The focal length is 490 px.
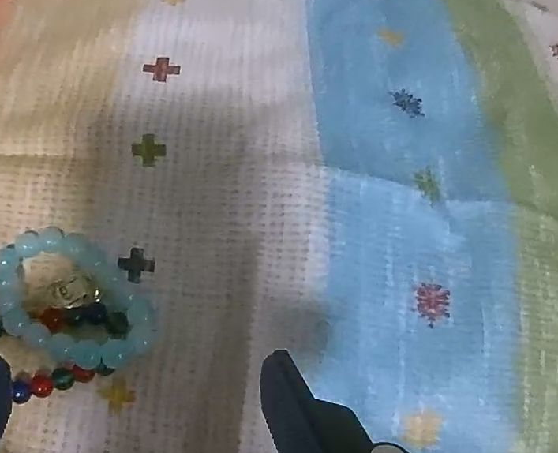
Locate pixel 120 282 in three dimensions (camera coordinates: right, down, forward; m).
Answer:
(-0.066, 0.024, 0.194)

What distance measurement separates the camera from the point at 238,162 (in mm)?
226

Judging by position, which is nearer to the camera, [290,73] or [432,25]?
[290,73]

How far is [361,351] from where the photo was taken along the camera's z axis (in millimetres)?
201

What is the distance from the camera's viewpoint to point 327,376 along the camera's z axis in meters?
0.194

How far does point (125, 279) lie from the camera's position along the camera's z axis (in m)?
0.195

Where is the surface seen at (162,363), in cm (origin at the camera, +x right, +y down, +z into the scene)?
(-4.5, 5.4, 18.3)

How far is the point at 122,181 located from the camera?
21.3 centimetres

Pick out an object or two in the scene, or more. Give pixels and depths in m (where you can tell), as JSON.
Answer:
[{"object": "striped cloth", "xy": [383, 85], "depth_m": 0.272}, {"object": "multicolour bead bracelet", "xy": [28, 381]}, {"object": "light blue bead bracelet", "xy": [67, 310]}]

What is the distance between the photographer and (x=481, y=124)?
27.9 centimetres

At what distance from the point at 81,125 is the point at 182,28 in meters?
0.089

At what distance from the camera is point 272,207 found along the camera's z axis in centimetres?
21.8

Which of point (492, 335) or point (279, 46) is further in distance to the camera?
point (279, 46)

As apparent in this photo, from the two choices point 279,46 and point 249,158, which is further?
point 279,46

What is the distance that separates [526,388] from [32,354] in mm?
234

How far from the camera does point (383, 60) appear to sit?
0.283 m

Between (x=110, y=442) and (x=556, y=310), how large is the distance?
0.236 m

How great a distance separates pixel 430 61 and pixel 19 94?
0.249 meters
